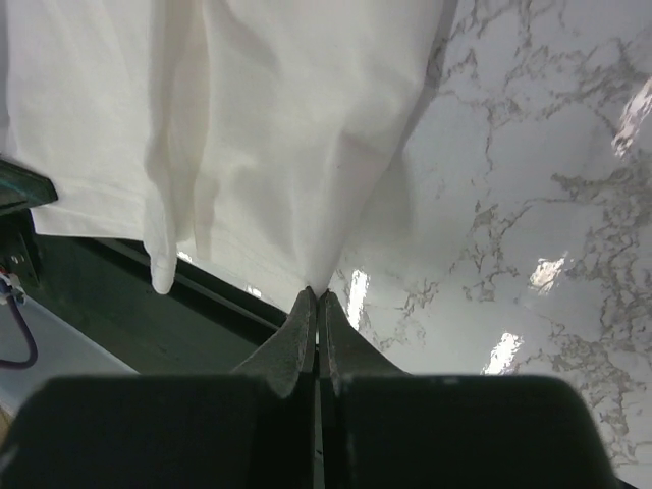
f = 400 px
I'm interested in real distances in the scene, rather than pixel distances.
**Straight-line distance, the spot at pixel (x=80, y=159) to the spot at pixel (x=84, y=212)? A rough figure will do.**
About 3 cm

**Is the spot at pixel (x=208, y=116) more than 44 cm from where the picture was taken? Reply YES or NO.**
NO

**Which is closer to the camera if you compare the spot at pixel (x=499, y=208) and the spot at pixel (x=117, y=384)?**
The spot at pixel (x=117, y=384)

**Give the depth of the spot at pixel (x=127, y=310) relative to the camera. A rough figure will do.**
About 32 cm

